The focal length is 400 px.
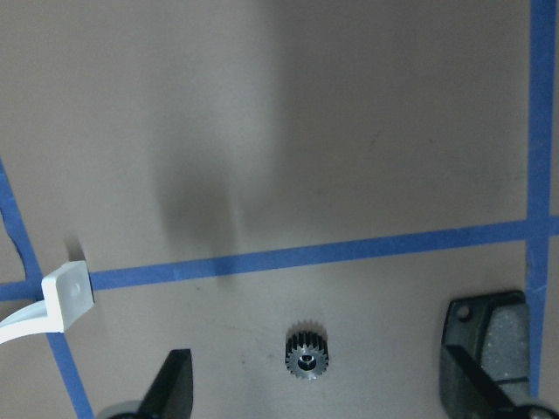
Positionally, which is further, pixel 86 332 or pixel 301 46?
pixel 86 332

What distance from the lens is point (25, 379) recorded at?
22.0 cm

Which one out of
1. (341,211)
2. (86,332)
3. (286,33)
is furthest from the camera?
(86,332)

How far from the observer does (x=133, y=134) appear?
6.99 inches

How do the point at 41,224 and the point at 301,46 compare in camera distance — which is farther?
the point at 41,224

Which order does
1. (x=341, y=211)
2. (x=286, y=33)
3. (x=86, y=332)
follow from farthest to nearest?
1. (x=86, y=332)
2. (x=341, y=211)
3. (x=286, y=33)

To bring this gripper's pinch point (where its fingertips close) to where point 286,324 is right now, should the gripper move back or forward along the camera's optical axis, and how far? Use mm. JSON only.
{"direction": "forward", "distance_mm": 45}

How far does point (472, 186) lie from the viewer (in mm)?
181

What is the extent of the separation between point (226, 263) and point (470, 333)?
123mm

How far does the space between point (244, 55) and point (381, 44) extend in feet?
0.182

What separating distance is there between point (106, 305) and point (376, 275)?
0.136 metres

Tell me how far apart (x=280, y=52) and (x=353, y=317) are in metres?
0.129

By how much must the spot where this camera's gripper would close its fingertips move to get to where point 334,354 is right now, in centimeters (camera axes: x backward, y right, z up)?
(-4.9, 1.5, -1.7)

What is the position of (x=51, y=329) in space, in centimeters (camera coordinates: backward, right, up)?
(-17.8, -10.2, -5.2)

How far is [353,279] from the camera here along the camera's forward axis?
196 millimetres

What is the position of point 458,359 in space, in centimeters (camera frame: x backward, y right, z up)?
(-13.2, 5.7, -4.8)

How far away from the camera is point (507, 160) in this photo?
0.177 m

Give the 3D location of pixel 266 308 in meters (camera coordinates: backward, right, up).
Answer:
(-0.202, -0.007, -0.049)

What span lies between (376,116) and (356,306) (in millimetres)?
92

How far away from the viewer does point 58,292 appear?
0.176 m

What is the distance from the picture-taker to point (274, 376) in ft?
0.705

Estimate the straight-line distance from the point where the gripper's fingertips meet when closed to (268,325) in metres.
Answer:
0.049

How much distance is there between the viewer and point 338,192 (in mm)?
183

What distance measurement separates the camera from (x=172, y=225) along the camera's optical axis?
19.0 cm

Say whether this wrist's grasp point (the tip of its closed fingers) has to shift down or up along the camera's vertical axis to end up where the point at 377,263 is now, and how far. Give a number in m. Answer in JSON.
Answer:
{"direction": "up", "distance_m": 0.033}

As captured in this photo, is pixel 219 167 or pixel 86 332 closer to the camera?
pixel 219 167

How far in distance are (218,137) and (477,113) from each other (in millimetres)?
111
